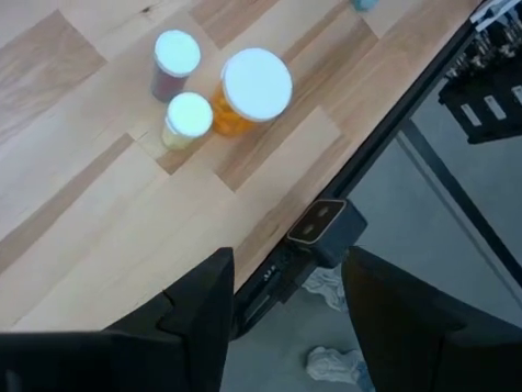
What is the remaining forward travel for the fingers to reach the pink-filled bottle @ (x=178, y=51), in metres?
0.130 m
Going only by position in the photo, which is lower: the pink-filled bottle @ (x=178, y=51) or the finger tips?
the finger tips
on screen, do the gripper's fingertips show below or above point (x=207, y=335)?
above
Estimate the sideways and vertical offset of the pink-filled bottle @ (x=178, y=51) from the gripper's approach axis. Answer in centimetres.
left 5.6 cm, then up 6.7 cm
